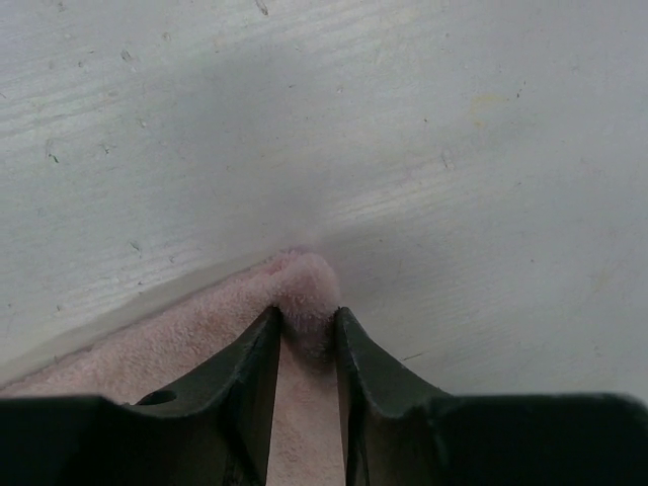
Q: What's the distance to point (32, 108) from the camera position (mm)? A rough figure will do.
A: 119 mm
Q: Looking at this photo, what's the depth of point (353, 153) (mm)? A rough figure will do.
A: 139 mm
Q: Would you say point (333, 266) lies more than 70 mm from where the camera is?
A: yes
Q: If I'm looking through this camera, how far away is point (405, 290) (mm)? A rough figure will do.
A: 164 mm
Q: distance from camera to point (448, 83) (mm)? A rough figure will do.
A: 135 mm
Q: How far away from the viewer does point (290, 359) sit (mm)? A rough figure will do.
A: 155 mm
